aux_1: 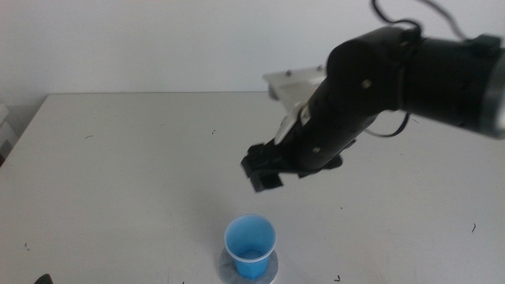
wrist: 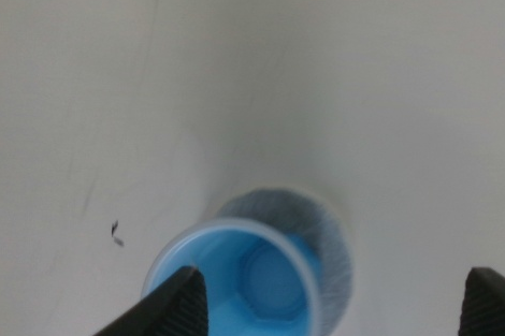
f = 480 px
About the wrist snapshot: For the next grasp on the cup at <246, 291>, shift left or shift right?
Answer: left
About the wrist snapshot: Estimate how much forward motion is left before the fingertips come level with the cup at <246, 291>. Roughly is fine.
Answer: 125 millimetres
